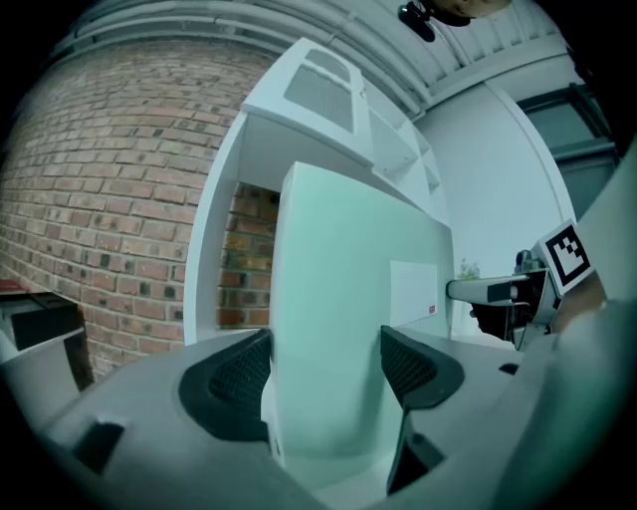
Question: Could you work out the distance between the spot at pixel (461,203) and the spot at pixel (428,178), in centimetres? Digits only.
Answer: 41.8

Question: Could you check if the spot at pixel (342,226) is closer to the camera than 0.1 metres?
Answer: yes

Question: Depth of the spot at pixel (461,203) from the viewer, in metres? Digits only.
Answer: 0.830

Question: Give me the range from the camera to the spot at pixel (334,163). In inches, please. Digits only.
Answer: 12.7

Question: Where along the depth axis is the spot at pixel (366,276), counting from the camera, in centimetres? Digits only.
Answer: 8.9

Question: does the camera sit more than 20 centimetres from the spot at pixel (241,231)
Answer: yes

